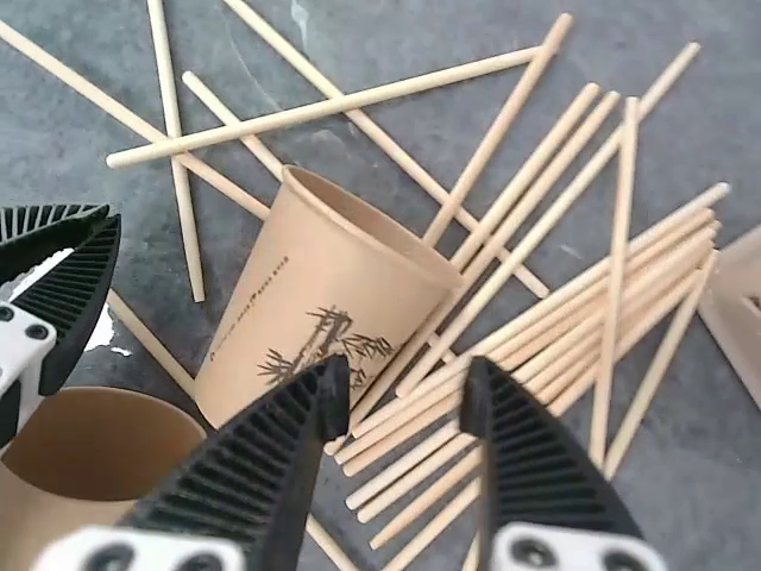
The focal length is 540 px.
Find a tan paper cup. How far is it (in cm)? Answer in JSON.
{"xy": [337, 280], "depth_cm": 16.1}
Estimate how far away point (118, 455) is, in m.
0.216
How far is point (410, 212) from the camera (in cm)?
23.6
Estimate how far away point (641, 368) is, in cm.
23.8
